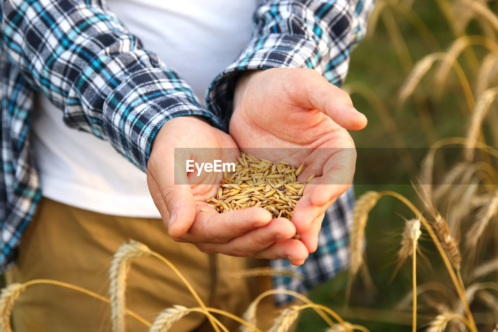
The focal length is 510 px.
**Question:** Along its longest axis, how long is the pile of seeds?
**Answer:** 12.1 centimetres

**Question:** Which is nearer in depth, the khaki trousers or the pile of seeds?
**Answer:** the pile of seeds

